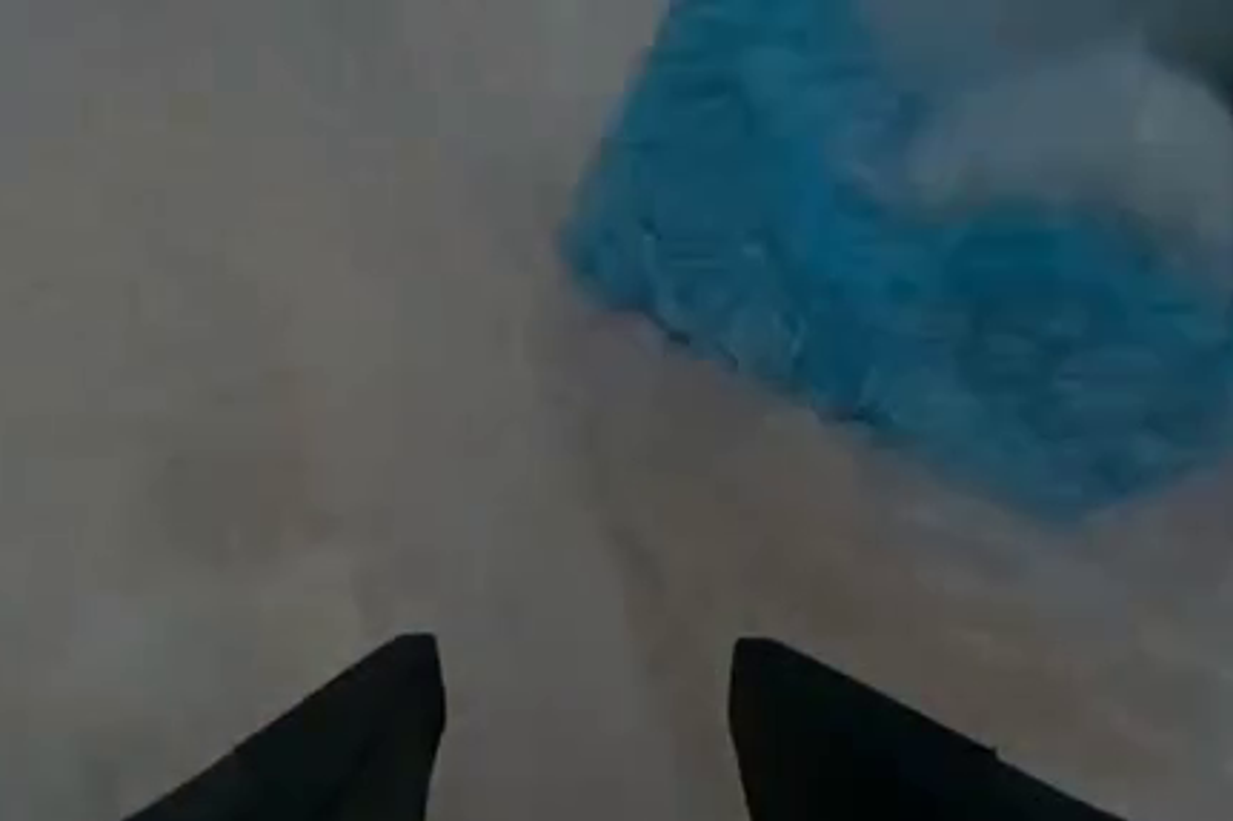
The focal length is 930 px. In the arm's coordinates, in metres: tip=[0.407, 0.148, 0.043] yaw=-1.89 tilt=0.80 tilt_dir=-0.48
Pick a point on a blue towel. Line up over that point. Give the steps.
Blue towel: pixel (916, 287)
Going straight down, the gripper lands at: (515, 744)
Gap right in the image ≈ 0.056 m
Gap up in the image ≈ 0.064 m
Image right, in the arm's axes = (cos(yaw), sin(yaw)) = (cos(-1.89), sin(-1.89)) = (-0.314, -0.949)
Image up, in the arm's axes = (-sin(yaw), cos(yaw)) = (0.949, -0.314)
Move = gap right × image right + gap up × image up = 0.056 × (-0.314, -0.949) + 0.064 × (0.949, -0.314) = (0.043, -0.073) m
New position = tip + move = (0.407, 0.148) + (0.043, -0.073) = (0.450, 0.075) m
Distance to move = √(0.043² + (-0.073)²) = 0.085 m
Lined up before moving (within 0.02 m)? 0.085 ≥ 0.02, so no
